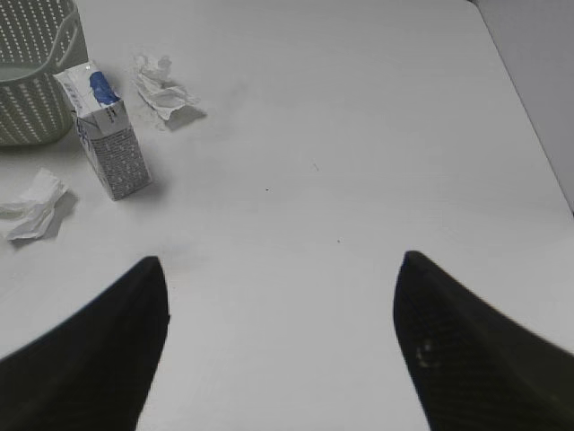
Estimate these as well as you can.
> In terms of distance to the camera, which is greater: pixel (x=95, y=52) or pixel (x=389, y=212)? Answer in a sentence.
Comparing pixel (x=389, y=212) and pixel (x=95, y=52), the more distant object is pixel (x=95, y=52).
> Please determine whether pixel (x=65, y=250) is closer to the camera than pixel (x=204, y=59).
yes
> Quick one: depth of pixel (x=216, y=300)? Measure in millimeters. Answer in a sentence.
From the lens, pixel (x=216, y=300) is about 355 mm away.
> between pixel (x=126, y=159) and pixel (x=32, y=25) which is further from camera
Answer in a sentence.
When pixel (x=126, y=159) and pixel (x=32, y=25) are compared by camera distance, the farther is pixel (x=32, y=25).
> Based on this photo, what's the distance between pixel (x=126, y=159) and pixel (x=216, y=300)? Measure in millimeters. Answer in a sentence.
The estimated distance from pixel (x=216, y=300) to pixel (x=126, y=159) is 145 mm.
> So how far is pixel (x=389, y=212) from pixel (x=65, y=250)? Measure in millimeters. Answer in a sentence.
The 3D distance between pixel (x=389, y=212) and pixel (x=65, y=250) comes to 289 mm.
